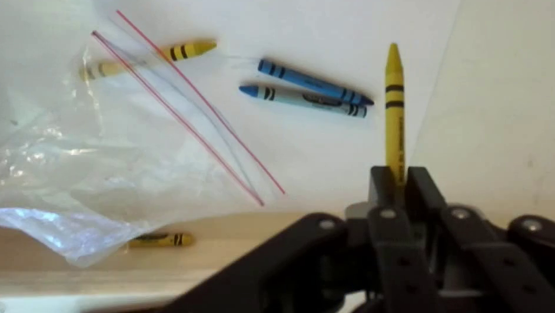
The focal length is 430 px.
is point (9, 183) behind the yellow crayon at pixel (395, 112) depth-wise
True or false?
true
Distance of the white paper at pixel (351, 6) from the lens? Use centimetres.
25.7
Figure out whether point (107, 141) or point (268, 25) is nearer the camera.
point (268, 25)
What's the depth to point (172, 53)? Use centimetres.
27.1
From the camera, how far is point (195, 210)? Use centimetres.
36.0
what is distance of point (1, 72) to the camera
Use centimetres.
28.0
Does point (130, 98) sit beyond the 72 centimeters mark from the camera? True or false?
false
